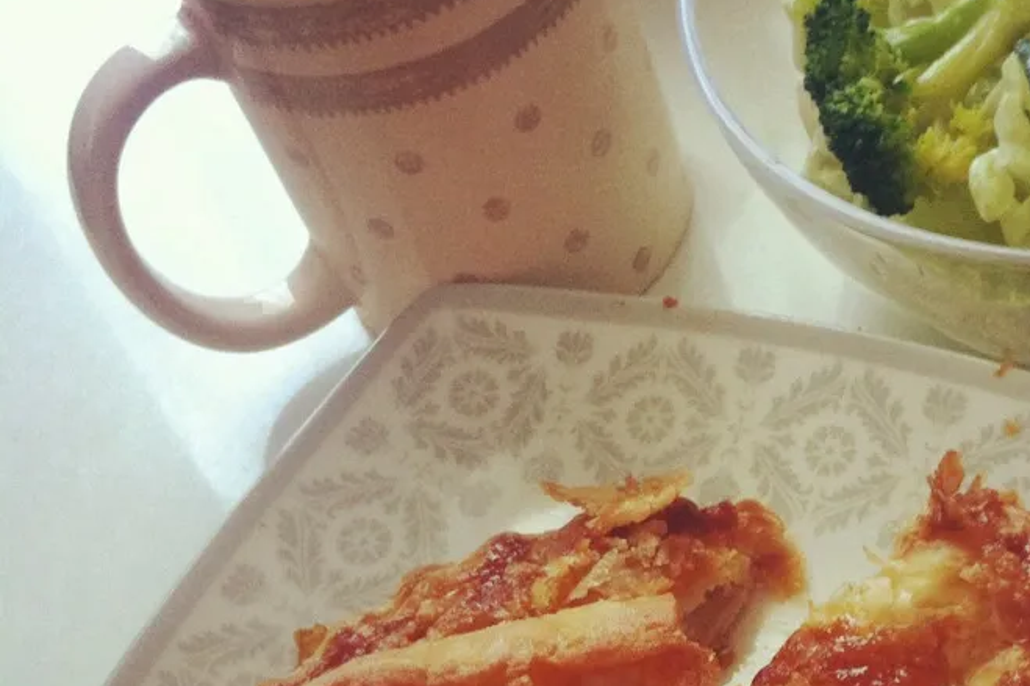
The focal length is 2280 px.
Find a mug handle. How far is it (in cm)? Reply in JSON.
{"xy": [108, 221], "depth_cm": 44.3}
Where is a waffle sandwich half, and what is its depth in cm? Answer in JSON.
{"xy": [550, 583], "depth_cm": 42.8}
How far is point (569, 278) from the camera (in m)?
0.478
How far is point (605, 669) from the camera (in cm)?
41.1
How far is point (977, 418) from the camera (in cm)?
43.4
